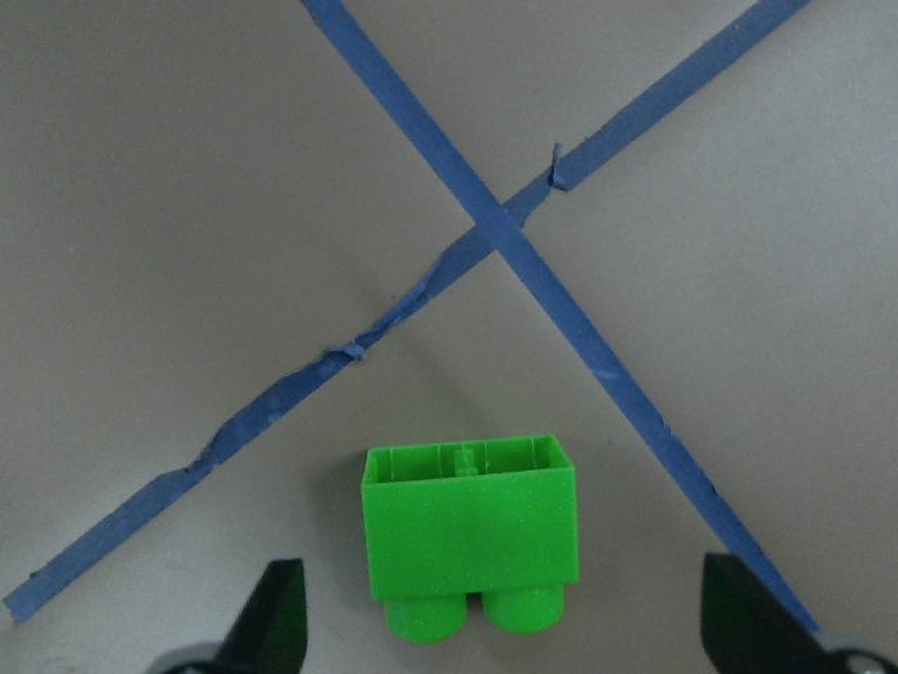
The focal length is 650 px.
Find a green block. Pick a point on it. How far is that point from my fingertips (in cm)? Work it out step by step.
Where the fingertips would meet: pixel (499, 572), depth ≈ 16.0 cm
Green block: pixel (474, 516), depth ≈ 18.9 cm
Ahead = object depth - fingertip depth = 18.9 - 16.0 = 2.9 cm
Right of the fingertips ≈ -0.5 cm
Down from the fingertips ≈ -0.6 cm
Straight-line distance = √(ahead² + right² + down²) = √(2.9² + (-0.5)² + (-0.6)²) = 3.0 cm
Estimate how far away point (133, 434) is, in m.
0.212
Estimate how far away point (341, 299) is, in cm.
20.8
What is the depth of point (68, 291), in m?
0.203
